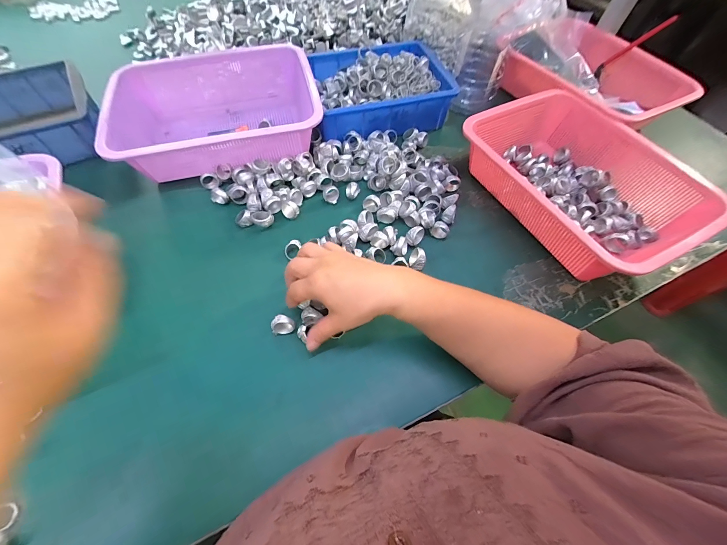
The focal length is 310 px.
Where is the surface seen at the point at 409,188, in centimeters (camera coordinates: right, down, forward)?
(6.9, -12.6, 46.2)

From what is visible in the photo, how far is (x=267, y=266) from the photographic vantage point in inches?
15.90

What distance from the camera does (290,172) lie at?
46.1 centimetres

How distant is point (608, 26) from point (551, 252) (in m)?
0.46

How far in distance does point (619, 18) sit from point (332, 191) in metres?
0.58

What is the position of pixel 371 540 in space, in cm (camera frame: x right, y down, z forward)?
(0.5, 14.9, 17.1)

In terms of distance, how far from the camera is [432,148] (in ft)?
1.76

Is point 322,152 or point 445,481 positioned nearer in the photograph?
point 445,481

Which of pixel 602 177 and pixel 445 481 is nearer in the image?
pixel 445 481

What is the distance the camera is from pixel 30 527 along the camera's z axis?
0.26 m

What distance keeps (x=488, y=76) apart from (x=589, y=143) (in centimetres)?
20.4

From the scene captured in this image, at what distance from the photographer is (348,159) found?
0.49 m

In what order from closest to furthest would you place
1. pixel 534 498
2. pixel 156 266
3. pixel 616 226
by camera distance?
pixel 534 498 < pixel 156 266 < pixel 616 226

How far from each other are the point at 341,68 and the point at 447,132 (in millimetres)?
236

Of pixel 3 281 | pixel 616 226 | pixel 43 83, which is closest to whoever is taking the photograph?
pixel 3 281

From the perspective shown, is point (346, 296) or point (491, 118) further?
point (491, 118)

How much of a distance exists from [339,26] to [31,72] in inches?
21.21

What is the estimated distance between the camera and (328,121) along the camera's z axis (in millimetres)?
498

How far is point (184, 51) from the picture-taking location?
0.60 m

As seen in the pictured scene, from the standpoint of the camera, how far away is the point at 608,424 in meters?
0.21

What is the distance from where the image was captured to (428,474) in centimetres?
19.9

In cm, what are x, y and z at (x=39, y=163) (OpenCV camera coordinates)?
(-38.8, -13.0, 36.8)

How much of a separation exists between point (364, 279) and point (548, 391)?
0.19 m
